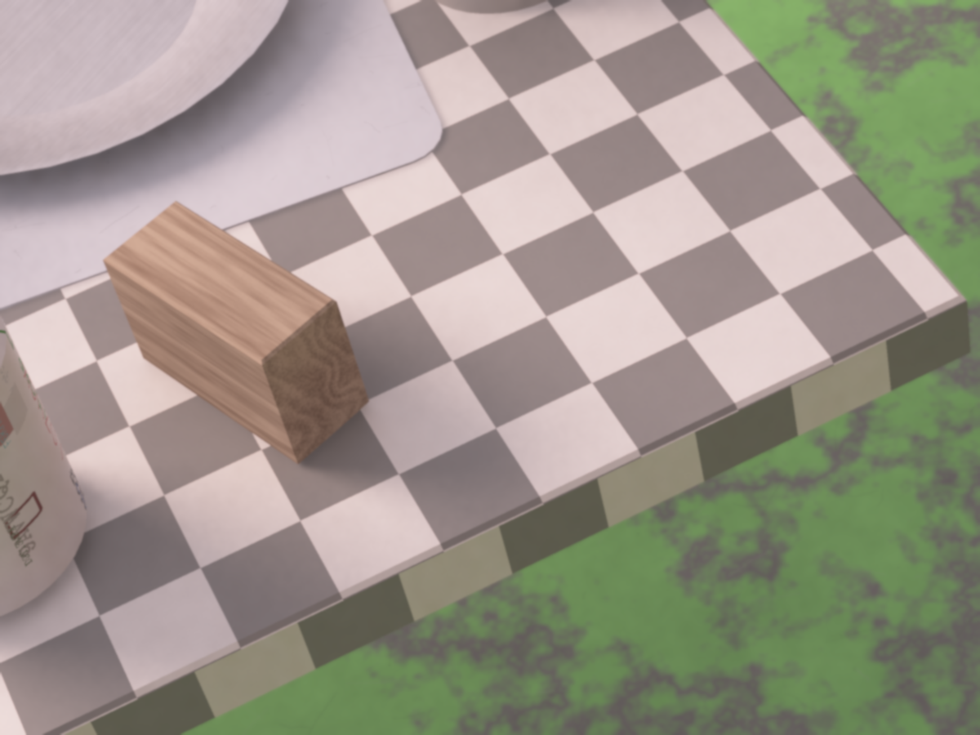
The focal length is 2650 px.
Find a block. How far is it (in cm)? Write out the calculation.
Location: (238, 331)
Edge pixels: (119, 247), (358, 410)
Size in pixels = √((358 − 119)² + (410 − 247)²) = 289 px
Physical size ≈ 9.4 cm
Depth = focal length × physical size ÷ size in pixels = 2650 × 9.4 ÷ 289 = 86.2 cm
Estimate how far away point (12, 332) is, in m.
0.914
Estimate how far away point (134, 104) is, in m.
0.963
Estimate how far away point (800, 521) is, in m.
1.630
